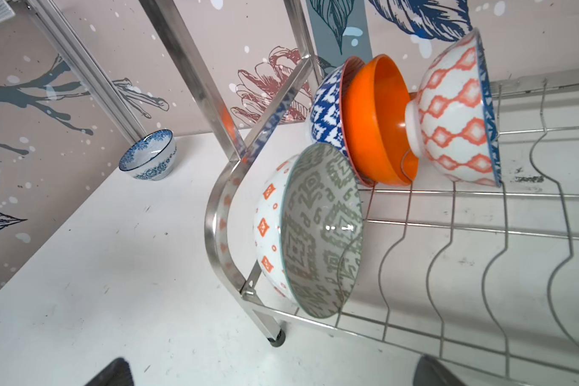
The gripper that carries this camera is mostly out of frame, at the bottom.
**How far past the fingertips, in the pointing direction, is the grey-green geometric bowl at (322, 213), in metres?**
0.169

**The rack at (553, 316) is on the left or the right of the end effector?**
right

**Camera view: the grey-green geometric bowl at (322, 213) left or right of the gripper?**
right

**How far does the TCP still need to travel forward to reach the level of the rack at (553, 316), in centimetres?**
8.9

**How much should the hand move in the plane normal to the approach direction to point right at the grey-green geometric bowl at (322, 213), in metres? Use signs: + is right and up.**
[0.047, -0.035]

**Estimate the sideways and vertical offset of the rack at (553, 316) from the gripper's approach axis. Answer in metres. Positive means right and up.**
[0.207, -0.073]

